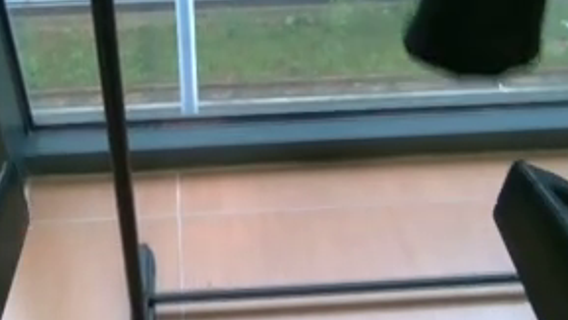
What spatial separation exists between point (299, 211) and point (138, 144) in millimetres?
367

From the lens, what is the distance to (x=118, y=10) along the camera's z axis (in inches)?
48.44

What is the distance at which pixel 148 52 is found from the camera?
1285 millimetres

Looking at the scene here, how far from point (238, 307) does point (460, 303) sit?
0.389 meters

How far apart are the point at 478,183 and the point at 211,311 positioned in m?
0.657

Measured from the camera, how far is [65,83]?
4.217 feet

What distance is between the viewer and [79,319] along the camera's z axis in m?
1.049

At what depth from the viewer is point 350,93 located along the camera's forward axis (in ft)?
4.761

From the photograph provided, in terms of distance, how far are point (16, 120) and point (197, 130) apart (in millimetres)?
376

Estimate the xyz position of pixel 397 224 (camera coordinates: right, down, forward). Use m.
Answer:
(0.223, 0.129, 1.285)

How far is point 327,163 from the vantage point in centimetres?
141.9

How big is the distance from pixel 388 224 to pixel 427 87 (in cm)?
35.9

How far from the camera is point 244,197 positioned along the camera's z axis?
4.316 ft

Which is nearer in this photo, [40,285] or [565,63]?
[40,285]

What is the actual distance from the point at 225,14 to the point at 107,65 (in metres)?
0.617

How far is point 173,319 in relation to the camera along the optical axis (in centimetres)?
106.5

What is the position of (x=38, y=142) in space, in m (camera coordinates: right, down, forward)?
(-0.521, -0.039, 1.322)

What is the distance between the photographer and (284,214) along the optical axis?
4.204ft

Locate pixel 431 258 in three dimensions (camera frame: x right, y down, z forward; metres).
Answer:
(0.274, 0.185, 1.219)
